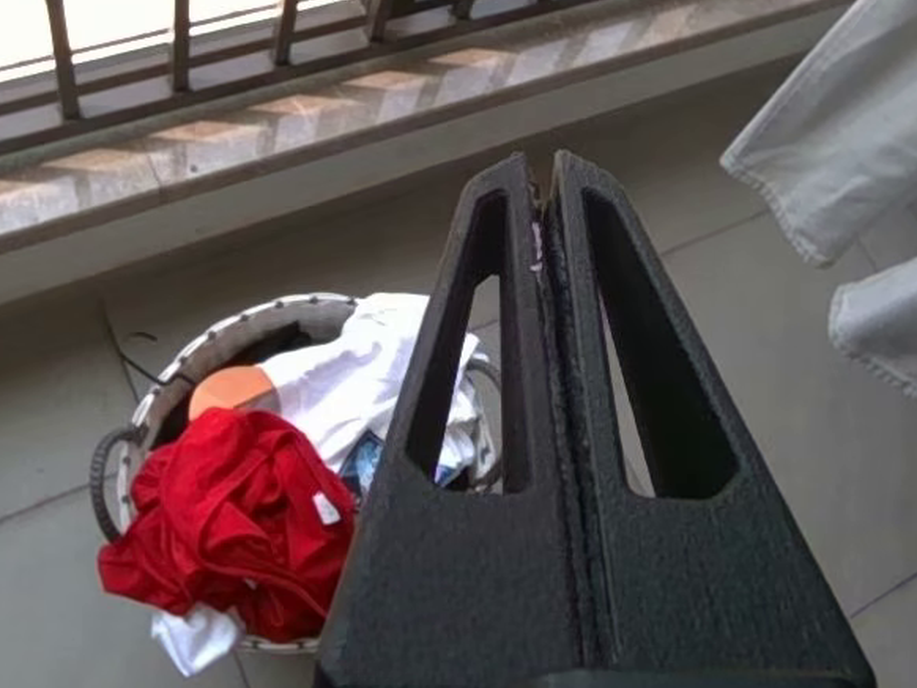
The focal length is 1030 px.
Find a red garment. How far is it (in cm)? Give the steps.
Position in the image: (233, 543)
Endpoints: (206, 603), (270, 413)
Size in pixels = √((270 - 206)² + (603 - 413)²) = 200 px
Actual size ≈ 18.5 cm
Depth = focal length × actual size / size in pixels = 1030 × 18.5 / 200 = 95.3 cm
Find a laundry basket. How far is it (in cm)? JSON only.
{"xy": [303, 315], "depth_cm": 115.8}
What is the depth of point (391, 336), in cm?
112.5
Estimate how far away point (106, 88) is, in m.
1.191
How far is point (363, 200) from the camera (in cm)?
159.0
